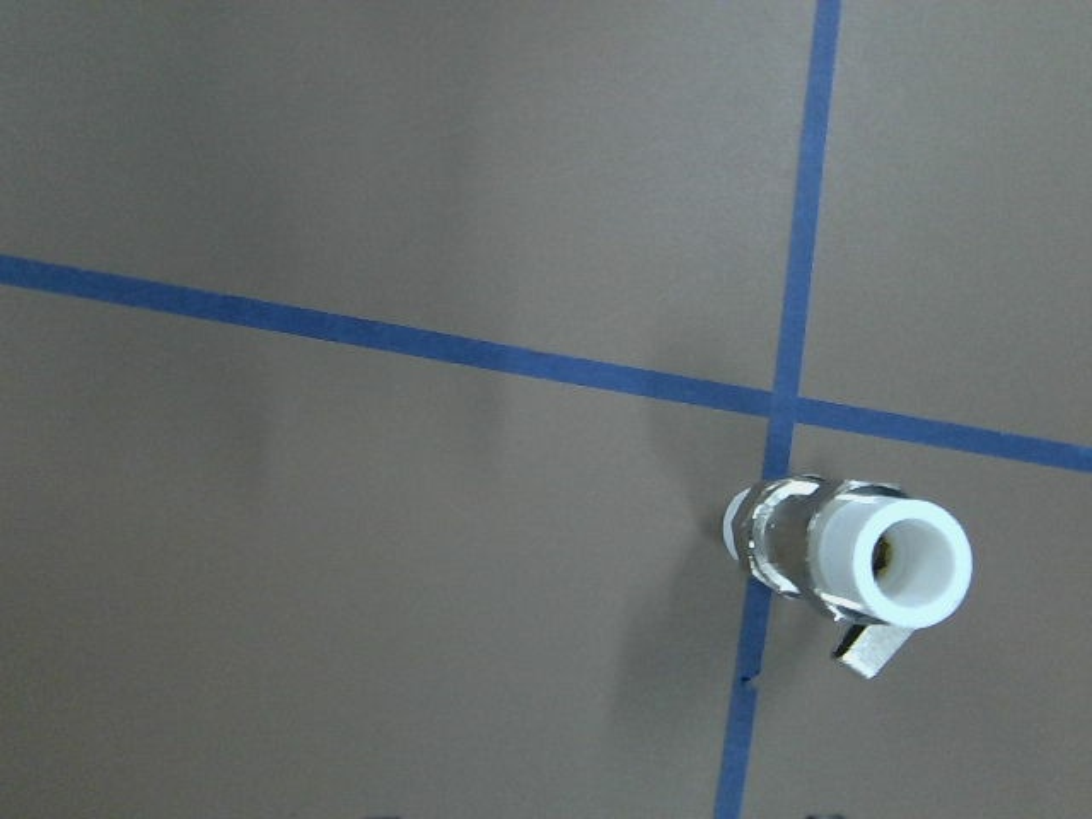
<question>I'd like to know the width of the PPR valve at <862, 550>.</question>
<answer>4.3 cm</answer>
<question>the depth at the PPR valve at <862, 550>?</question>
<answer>20.7 cm</answer>
